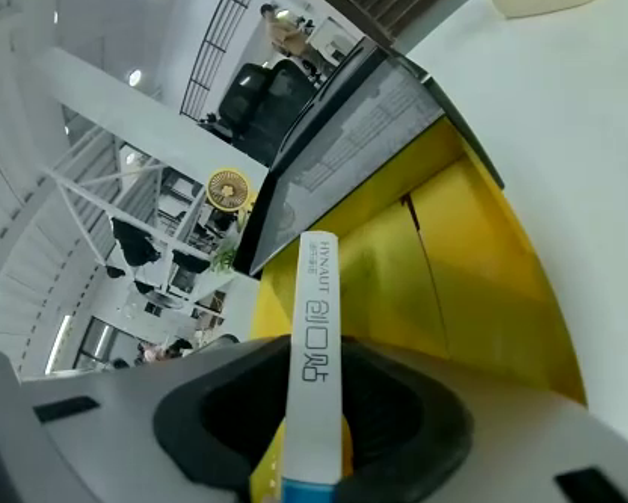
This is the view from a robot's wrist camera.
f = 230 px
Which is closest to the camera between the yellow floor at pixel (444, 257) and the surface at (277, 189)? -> yellow floor at pixel (444, 257)
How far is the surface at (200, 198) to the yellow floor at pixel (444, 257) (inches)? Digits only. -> 64.9
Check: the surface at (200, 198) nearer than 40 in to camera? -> nope
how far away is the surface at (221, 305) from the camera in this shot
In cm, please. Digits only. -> 432.0
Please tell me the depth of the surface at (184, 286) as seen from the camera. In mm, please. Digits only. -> 5450
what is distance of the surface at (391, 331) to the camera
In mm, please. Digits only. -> 125
